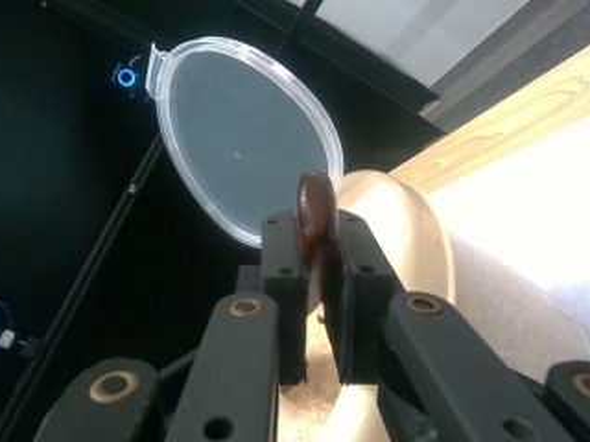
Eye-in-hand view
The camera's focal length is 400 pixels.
distant one of the spot at 509,133, the spot at 251,150: spot at 509,133
3D distance between the spot at 179,223 and the spot at 251,150 (m): 1.121
lens-to-spot at 11,164 distance (m): 1.111
lens-to-spot at 412,376 distance (m): 0.062
the spot at 419,120 camera distance (m): 1.872
the spot at 135,76 range from camera (m): 1.377
the spot at 179,223 z distance from camera (m): 1.306
